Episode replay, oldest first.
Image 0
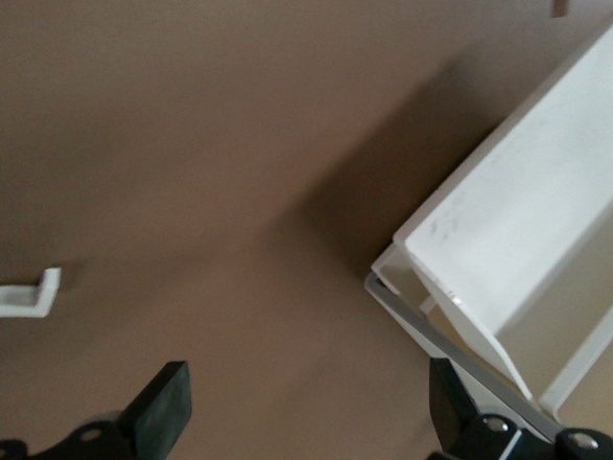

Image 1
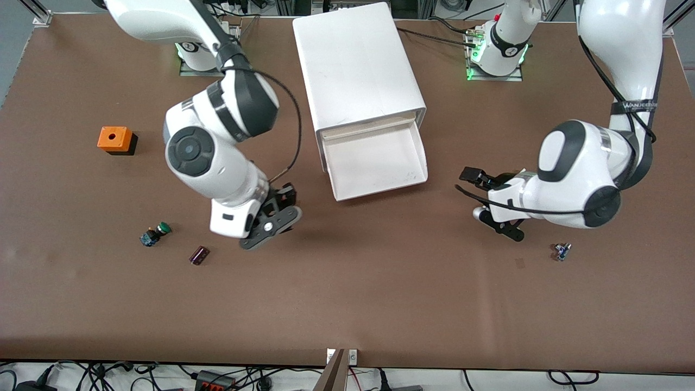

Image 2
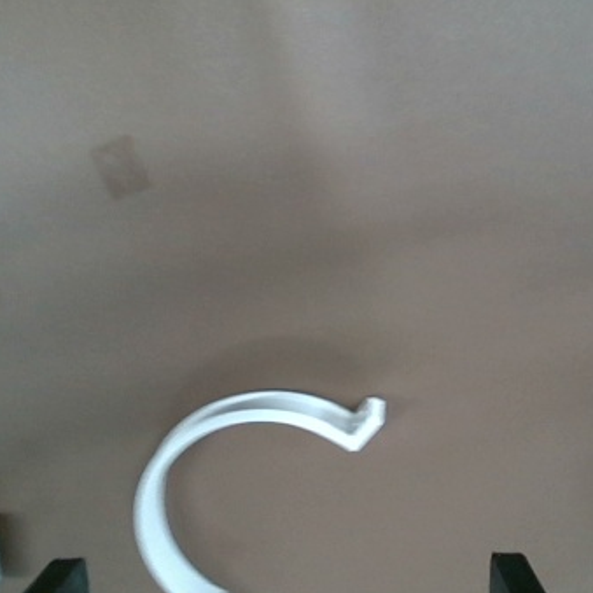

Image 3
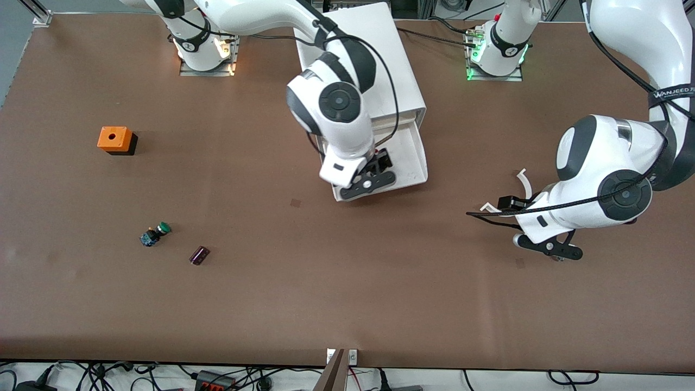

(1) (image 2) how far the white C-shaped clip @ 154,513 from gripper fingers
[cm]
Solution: 28.0
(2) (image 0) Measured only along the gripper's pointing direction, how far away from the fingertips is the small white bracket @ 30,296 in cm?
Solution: 11.3
